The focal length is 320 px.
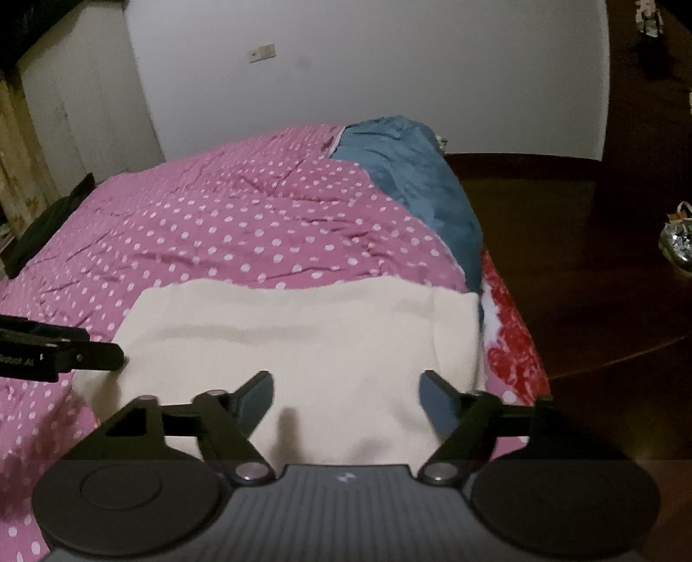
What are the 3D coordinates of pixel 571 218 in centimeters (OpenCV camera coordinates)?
(128.7, -44.9, 145.9)

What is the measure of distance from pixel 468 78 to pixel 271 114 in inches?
50.00

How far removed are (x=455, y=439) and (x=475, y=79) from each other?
2203 mm

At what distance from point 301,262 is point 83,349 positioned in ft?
0.705

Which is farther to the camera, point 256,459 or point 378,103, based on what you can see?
point 378,103

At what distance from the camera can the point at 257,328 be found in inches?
8.72

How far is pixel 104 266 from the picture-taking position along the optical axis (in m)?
0.332

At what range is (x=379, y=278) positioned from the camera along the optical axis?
9.29 inches

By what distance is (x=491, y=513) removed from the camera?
0.040m

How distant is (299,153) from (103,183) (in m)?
0.947

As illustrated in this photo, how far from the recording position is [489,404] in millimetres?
85

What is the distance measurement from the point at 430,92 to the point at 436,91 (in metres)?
0.039

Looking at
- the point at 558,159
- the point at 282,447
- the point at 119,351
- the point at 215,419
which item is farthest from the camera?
the point at 558,159

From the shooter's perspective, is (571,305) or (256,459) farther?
(571,305)

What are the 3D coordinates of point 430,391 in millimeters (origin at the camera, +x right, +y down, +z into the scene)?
(32, 36, 116)

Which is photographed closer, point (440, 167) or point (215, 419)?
point (215, 419)

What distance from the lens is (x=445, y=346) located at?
18.1cm

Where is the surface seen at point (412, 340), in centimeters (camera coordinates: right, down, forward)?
(4.0, 2.6, 19.0)

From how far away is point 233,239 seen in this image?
0.338m

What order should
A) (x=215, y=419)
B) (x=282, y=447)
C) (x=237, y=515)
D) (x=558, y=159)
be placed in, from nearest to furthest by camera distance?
(x=237, y=515)
(x=215, y=419)
(x=282, y=447)
(x=558, y=159)

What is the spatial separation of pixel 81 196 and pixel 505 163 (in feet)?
8.141

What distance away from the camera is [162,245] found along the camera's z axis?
338 mm

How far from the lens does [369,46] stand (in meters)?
1.476
